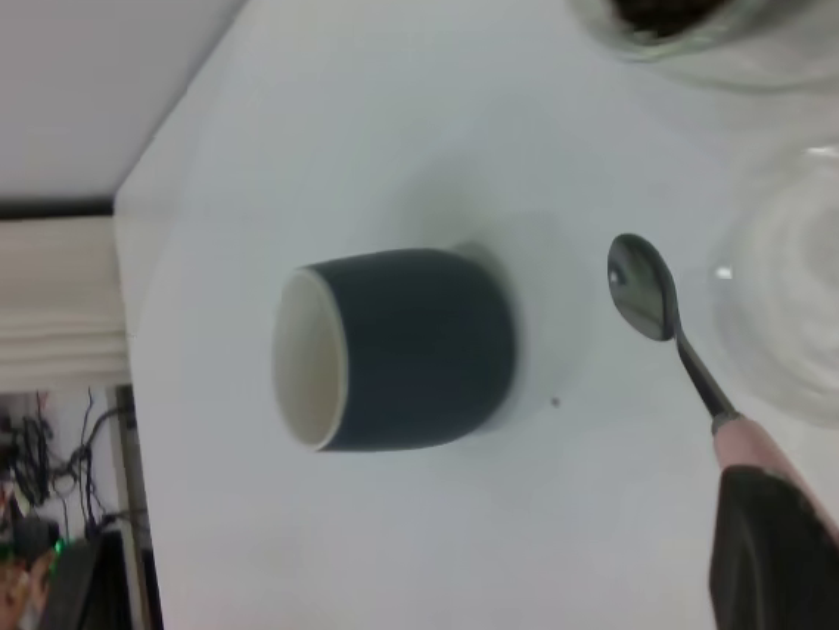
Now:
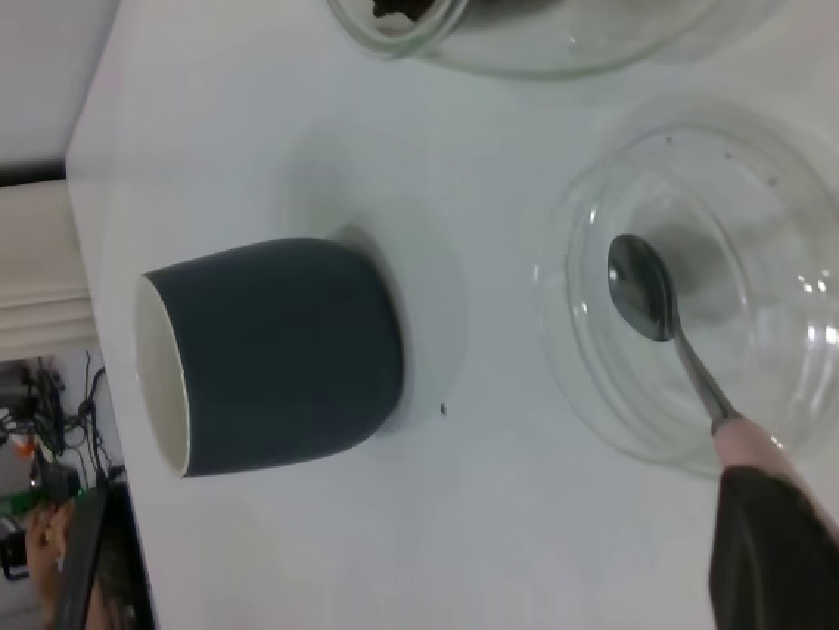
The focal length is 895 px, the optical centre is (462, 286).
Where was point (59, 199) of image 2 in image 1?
[102, 235]
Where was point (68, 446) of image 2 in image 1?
[51, 495]
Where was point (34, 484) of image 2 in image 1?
[2, 538]
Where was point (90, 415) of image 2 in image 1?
[85, 461]
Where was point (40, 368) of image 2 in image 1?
[26, 416]
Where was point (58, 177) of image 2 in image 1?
[103, 213]
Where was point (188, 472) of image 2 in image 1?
[327, 445]
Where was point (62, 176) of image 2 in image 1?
[109, 212]
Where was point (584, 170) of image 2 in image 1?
[732, 179]
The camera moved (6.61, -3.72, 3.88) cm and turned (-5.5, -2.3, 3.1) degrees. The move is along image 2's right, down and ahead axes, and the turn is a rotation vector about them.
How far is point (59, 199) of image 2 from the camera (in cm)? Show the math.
In image 1: (102, 235)
Lens distortion: small
Without the rotation = (102, 235) rotated by (5.5, 2.3, -3.1) degrees = (136, 168)
Disparity in x = 136 - 59 = 77 px
Pixels from centre = 136 - 462 = -326 px
Depth = (focal length * move right - pixels from centre * move ahead) / disparity = (895 * 6.61 - (-326) * 3.88) / 77 = (5915.95 - (-1264.88)) / 77 = 7180.83 / 77 = 93.3 cm
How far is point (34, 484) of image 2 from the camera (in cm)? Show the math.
In image 1: (2, 538)
Lens distortion: small
Without the rotation = (2, 538) rotated by (5.5, 2.3, -3.1) degrees = (68, 466)
Disparity in x = 68 - 34 = 34 px
Pixels from centre = 68 - 462 = -394 px
Depth = (focal length * move right - pixels from centre * move ahead) / disparity = (895 * 6.61 - (-394) * 3.88) / 34 = (5915.95 - (-1528.72)) / 34 = 7444.67 / 34 = 219.0 cm
